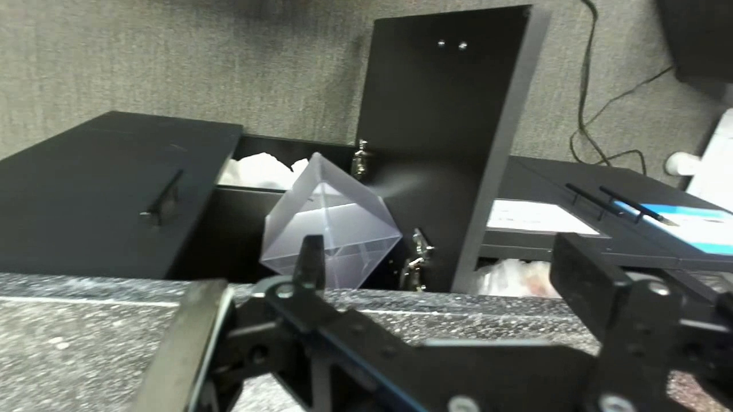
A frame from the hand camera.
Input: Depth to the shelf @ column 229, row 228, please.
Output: 30.7 inches
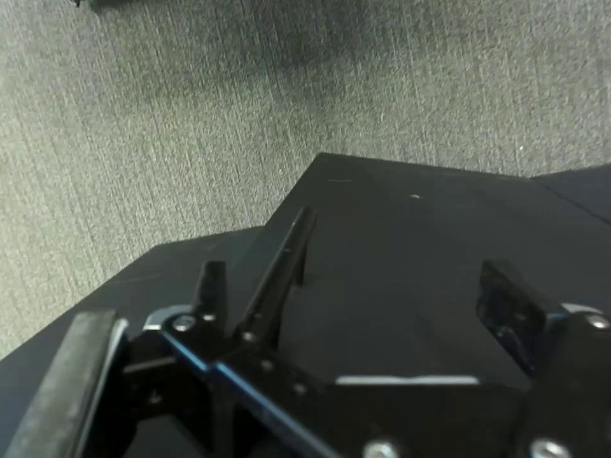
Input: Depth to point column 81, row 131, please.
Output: 36.1 inches
